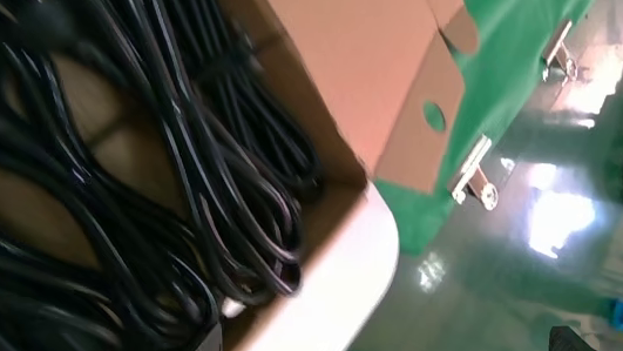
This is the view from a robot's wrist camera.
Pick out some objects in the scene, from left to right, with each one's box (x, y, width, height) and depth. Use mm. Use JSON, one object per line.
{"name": "metal clip", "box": [448, 135, 51, 76], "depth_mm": 458}
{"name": "metal clip", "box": [541, 20, 37, 62], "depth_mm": 550}

